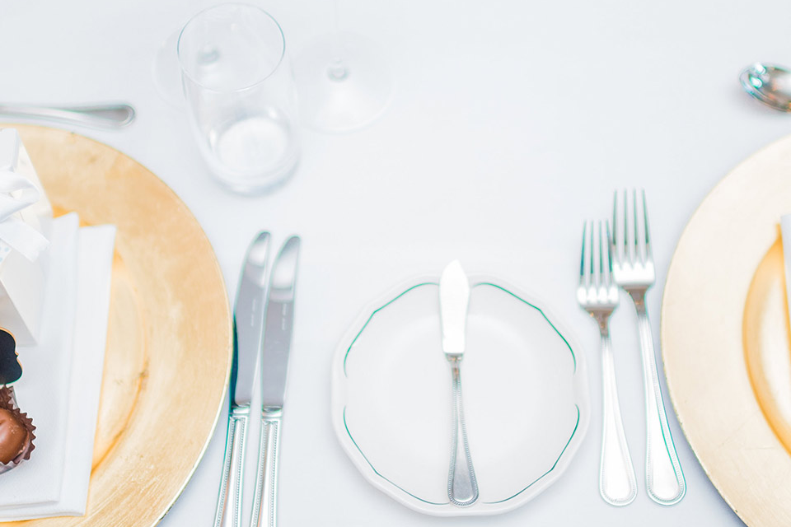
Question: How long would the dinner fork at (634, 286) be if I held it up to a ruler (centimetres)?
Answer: Maybe 20.7 centimetres.

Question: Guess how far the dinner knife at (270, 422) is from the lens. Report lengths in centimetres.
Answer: Looks like 60.7 centimetres.

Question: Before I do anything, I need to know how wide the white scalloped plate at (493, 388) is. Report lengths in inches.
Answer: Approximately 6.1 inches.

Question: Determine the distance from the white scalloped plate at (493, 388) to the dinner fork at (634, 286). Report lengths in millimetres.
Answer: Somewhere around 118 millimetres.

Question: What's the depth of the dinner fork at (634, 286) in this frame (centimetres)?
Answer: About 64.5 centimetres from the camera.

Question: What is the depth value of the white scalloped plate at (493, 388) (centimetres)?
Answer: It's roughly 61.2 centimetres from the lens.

